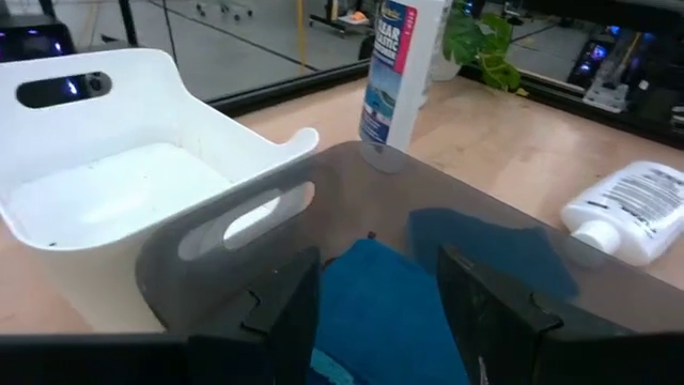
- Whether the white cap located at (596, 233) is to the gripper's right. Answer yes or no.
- yes
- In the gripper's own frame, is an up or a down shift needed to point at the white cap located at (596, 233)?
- down
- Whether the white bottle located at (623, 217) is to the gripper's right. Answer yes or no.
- yes
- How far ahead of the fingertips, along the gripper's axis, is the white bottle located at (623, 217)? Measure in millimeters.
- 144 mm
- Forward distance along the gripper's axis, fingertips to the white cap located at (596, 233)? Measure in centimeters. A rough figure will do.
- 13 cm
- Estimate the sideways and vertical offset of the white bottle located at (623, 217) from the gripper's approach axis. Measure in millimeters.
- 202 mm right; 49 mm down
